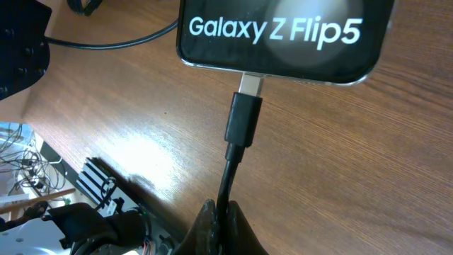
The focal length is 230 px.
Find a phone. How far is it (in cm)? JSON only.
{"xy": [308, 40], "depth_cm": 6.8}
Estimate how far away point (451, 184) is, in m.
0.252
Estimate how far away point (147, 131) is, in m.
0.452
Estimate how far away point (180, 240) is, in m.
0.375
